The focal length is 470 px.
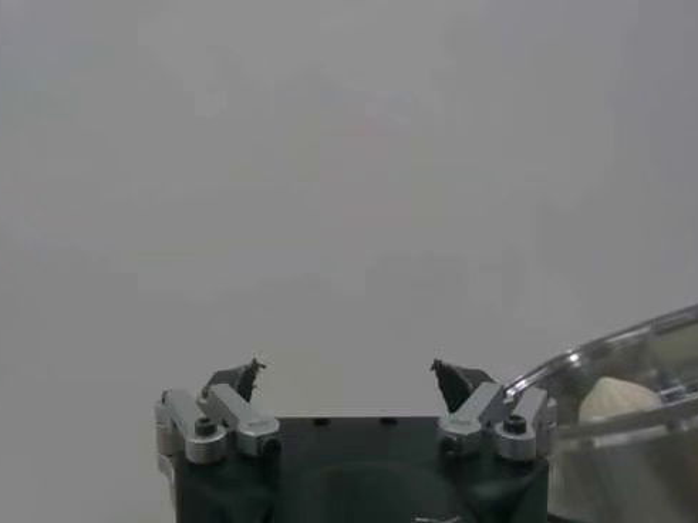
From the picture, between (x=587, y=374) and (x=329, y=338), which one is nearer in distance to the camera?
(x=587, y=374)

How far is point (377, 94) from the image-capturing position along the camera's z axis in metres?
0.73

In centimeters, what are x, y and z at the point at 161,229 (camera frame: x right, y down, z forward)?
(-26.9, -4.6, 65.2)

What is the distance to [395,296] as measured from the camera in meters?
0.70

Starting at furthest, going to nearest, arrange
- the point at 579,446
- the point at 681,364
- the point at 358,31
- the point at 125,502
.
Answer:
the point at 358,31 > the point at 125,502 > the point at 681,364 > the point at 579,446

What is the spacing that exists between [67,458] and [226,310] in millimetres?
289

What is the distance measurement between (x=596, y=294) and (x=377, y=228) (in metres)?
0.36

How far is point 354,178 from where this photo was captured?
2.326 ft

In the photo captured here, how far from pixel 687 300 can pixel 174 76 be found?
868 millimetres

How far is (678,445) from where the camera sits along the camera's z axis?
293mm

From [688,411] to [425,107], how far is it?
0.57 meters

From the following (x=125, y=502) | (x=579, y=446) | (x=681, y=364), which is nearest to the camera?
(x=579, y=446)

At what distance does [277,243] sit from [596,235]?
0.50 m

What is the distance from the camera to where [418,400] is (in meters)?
0.68

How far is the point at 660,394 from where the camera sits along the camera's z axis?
0.49 metres

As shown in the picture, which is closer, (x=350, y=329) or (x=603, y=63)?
(x=350, y=329)

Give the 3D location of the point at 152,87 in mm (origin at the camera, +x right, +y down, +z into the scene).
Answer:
(-290, -256, 671)

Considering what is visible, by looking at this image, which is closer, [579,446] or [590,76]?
[579,446]

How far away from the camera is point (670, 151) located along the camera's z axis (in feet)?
2.65

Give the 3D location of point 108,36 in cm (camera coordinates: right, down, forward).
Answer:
(-35.6, -33.3, 66.8)

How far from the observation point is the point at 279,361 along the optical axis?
661 mm

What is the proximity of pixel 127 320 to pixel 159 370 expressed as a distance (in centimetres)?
8.3

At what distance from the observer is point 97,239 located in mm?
636
